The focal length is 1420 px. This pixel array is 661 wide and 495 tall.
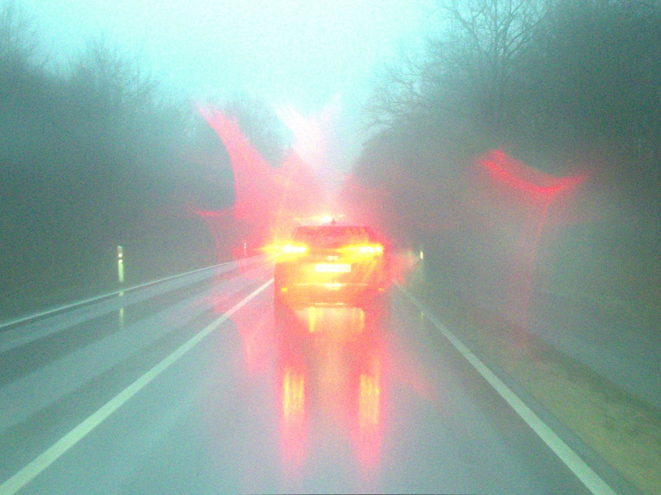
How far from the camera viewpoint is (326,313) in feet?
65.4

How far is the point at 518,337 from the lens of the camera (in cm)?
1965

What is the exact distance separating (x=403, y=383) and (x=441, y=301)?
1.26 meters

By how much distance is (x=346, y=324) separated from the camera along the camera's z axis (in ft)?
65.2

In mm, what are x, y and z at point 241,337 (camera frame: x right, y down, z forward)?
(-1243, 1252, 19785)

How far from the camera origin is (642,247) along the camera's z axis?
44542 mm

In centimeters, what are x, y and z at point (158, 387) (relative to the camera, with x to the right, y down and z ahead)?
(-160, 130, 1326)

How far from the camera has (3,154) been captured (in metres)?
46.0

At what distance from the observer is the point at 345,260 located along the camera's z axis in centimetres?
1985

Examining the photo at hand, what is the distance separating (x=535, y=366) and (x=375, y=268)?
4.75m

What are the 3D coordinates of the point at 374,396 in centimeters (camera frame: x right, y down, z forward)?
(61, 208, 1990)

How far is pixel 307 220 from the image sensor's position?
1999 centimetres

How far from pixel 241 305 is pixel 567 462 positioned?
11.1 metres

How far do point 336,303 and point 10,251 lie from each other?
96.4 ft

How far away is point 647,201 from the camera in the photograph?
4408cm

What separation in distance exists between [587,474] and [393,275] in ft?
37.1

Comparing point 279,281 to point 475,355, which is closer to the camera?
point 475,355

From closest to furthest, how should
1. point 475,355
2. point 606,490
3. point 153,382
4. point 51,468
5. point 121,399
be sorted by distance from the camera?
point 606,490 < point 51,468 < point 121,399 < point 153,382 < point 475,355

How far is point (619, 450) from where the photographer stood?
9.97 meters

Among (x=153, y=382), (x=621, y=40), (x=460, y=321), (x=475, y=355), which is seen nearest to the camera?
(x=153, y=382)

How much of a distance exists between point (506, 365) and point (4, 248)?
3492 centimetres

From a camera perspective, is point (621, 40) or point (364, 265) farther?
point (621, 40)

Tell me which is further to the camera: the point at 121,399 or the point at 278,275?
the point at 278,275
